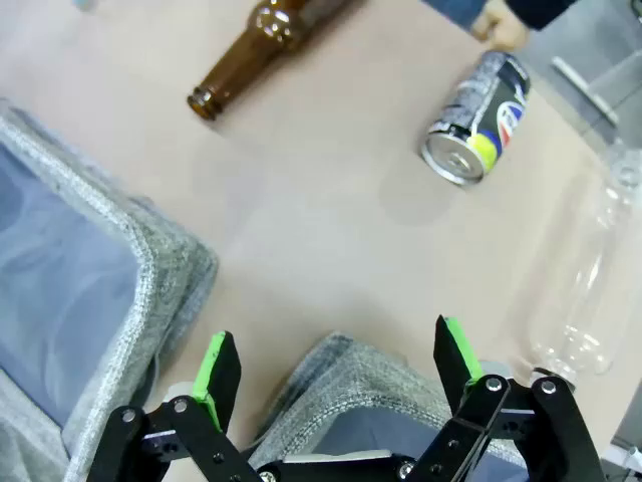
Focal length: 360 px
Of the two, the surface at (514, 391) and the surface at (110, 27), which is closest to the camera? Reply in plain English.

The nearer one is the surface at (514, 391).

So how far away from us is the surface at (313, 223) in this picture? Reply in plain English.

Looks like 257 millimetres.

what depth is the surface at (490, 46) at
Reply in plain English.

Looks like 295 millimetres.

